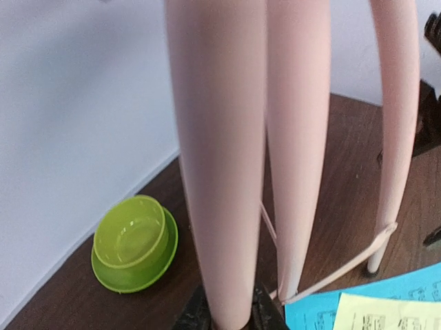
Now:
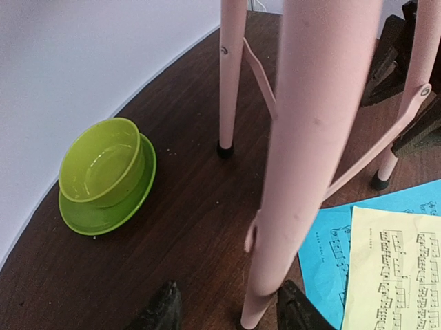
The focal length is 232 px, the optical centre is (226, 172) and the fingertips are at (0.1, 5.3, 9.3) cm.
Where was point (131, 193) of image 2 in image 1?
[155, 262]
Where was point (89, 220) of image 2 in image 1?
[117, 278]
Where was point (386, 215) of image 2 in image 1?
[373, 301]
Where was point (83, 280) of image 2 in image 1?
[106, 326]
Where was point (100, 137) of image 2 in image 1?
[129, 210]
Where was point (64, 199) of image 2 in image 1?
[97, 259]
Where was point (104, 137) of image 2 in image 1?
[132, 210]
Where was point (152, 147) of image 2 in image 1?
[175, 222]
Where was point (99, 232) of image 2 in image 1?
[125, 290]
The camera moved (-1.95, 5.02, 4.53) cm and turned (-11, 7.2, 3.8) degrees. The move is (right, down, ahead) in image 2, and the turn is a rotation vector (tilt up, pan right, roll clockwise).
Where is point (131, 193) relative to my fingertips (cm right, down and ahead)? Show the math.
In image 1: (155, 262)
Lens distortion: too large to triangulate
Depth by eye ~ 24.5 cm
Right of the camera ~ -10.7 cm
Down from the camera ~ 2.4 cm
Offset = (right, down, depth) - fingertips = (-10.7, 2.4, 24.5) - (0.1, 5.3, 9.3) = (-10.8, -2.9, 15.2) cm
Between the fingers? no
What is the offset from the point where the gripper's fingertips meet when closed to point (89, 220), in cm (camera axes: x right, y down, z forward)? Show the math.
In image 1: (117, 278)
Lens distortion: too large to triangulate
Depth by eye ~ 23.7 cm
Right of the camera ~ -16.0 cm
Down from the camera ~ 5.7 cm
Offset = (right, down, depth) - fingertips = (-16.0, 5.7, 23.7) - (0.1, 5.3, 9.3) = (-16.1, 0.4, 14.4) cm
Between the fingers? no
